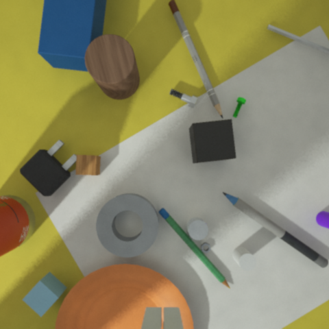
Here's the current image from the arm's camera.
**Estimate, in the real 3D scene, the distance from the block @ (212, 141) to the bolt @ (240, 103). (in cm) Reply in plain English.**
The vector from the block @ (212, 141) to the bolt @ (240, 103) has a length of 6.6 centimetres.

**how about the spot at pixel (80, 31), is it farther than 61 centimetres from the camera
(Y/N)**
N

**What depth does the camera see the cube @ (87, 165) at in cm? Reply in plain English.**
From the viewpoint of this photo, the cube @ (87, 165) is 30.0 centimetres away.

**Calculate the distance from the pencil @ (193, 246) to the cap @ (197, 228). (in cm) Reply in plain English.**
The pencil @ (193, 246) and the cap @ (197, 228) are 2.5 centimetres apart.

